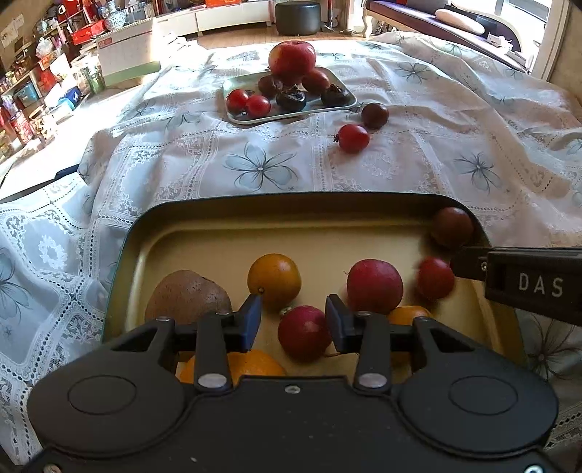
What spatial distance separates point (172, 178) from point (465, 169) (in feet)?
1.080

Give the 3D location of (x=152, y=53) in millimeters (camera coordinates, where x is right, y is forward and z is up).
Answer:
(-460, 643, 598)

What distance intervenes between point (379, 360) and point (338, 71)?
1.574 ft

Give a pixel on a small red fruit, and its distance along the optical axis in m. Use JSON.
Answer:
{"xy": [304, 333], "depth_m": 0.155}

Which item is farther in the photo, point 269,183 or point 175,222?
point 269,183

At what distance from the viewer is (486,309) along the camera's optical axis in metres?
0.180

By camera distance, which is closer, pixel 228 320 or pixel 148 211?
pixel 228 320

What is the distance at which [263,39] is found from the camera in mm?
1785

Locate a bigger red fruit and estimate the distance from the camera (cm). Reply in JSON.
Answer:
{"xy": [374, 286], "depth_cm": 17.2}

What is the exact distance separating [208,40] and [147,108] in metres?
2.201

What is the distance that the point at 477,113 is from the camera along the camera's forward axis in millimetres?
316

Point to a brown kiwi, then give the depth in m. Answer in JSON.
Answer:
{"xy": [187, 297], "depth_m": 0.159}

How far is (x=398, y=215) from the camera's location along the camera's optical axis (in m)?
0.231

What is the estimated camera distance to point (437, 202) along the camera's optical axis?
219 mm

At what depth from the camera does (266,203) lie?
22.1 centimetres

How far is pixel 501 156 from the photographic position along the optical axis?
276 mm

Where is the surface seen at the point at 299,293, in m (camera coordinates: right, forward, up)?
(0.004, 0.201, -0.042)

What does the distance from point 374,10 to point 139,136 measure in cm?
219.5

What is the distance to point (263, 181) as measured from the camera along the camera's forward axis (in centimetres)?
26.6

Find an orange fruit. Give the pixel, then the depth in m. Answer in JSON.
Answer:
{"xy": [275, 280], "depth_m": 0.177}

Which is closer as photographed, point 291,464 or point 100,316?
point 291,464
